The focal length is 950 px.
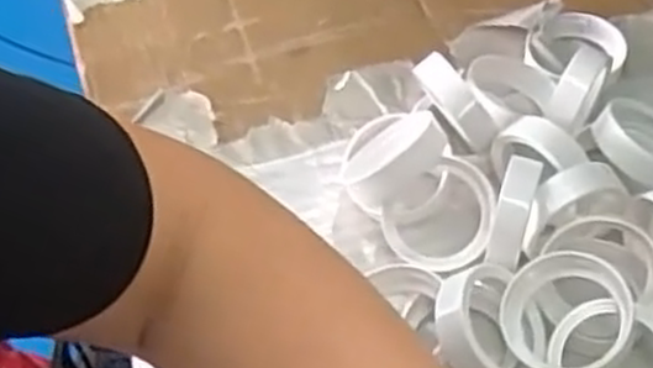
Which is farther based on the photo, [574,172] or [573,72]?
[573,72]

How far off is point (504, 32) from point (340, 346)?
27.4cm

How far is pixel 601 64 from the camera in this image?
45.9 centimetres

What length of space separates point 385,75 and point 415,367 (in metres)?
0.236

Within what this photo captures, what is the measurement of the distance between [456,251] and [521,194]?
0.048 meters

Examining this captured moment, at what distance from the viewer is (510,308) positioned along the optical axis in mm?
397

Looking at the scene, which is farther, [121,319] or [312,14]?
[312,14]

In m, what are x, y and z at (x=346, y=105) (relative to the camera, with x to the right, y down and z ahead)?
(0.011, -0.043, 0.516)

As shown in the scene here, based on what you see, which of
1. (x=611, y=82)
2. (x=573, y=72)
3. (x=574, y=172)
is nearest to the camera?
(x=574, y=172)

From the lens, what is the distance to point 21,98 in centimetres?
30.6

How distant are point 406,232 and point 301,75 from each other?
0.119m

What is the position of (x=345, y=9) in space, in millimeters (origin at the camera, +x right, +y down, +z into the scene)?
(11, -103, 561)

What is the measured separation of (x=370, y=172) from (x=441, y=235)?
0.050 m

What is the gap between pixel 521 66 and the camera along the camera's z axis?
508 mm

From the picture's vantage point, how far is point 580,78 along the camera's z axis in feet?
1.492

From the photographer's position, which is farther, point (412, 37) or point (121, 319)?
point (412, 37)

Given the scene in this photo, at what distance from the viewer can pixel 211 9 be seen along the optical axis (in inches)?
22.66

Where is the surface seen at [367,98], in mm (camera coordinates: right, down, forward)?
(22, -47, 517)

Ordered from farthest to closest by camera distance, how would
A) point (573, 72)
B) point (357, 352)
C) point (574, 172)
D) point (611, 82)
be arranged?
point (611, 82) → point (573, 72) → point (574, 172) → point (357, 352)

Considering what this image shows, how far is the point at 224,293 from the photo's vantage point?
0.323 metres

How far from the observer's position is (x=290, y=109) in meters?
0.515

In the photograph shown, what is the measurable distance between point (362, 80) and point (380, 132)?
0.068 m

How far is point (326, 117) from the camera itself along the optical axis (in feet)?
1.664
